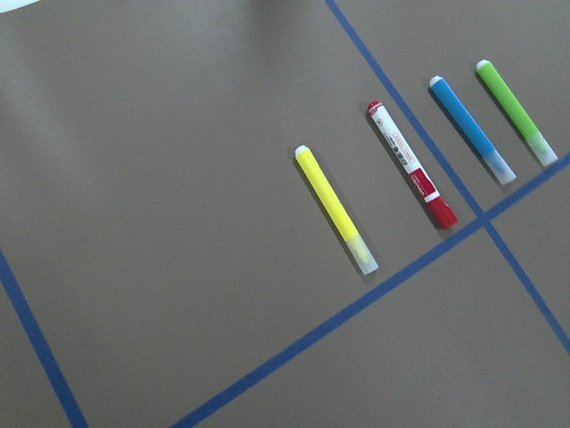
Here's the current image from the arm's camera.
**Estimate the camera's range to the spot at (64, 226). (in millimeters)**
338 mm

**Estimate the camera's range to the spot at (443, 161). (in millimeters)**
402 mm

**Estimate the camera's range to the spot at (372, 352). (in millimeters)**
345 mm

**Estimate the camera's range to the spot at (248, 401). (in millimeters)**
322 mm

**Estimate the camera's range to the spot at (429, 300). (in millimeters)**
363 mm

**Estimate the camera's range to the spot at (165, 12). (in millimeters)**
402 mm

